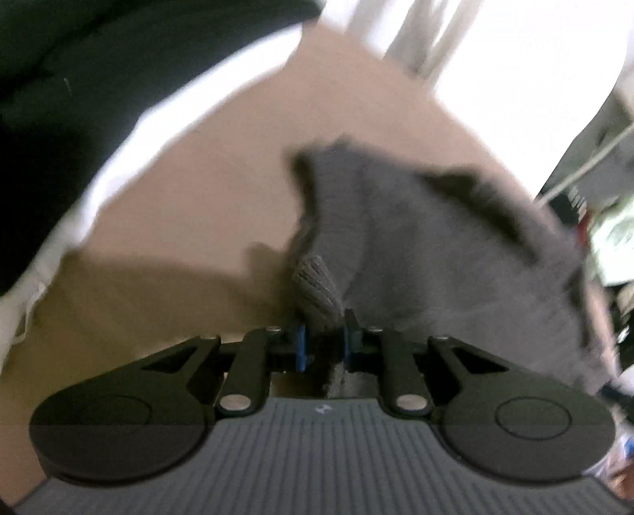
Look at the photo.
Query: which is deeper pixel x=281, y=308 or pixel x=366, y=34
[A] pixel x=366, y=34 [B] pixel x=281, y=308
Result: [A] pixel x=366, y=34
Query: How much more remote from the camera is pixel x=384, y=141 than pixel x=205, y=260?
[A] 124 mm [B] 389 mm [C] 220 mm
Result: [A] 124 mm
Query: Determine the distance from pixel x=281, y=308 to pixel x=368, y=405.
[A] 122 mm [B] 232 mm
Result: [A] 122 mm
Query: Estimate the camera's range to pixel x=479, y=78.
[A] 989 mm [B] 575 mm
Result: [B] 575 mm
Query: camera to pixel x=197, y=291 distance pls
[A] 268 mm [B] 165 mm
Result: [B] 165 mm
Query: Camera-to-pixel x=368, y=405 range?
[A] 63 mm [B] 176 mm [C] 105 mm [D] 294 mm
Result: [A] 63 mm
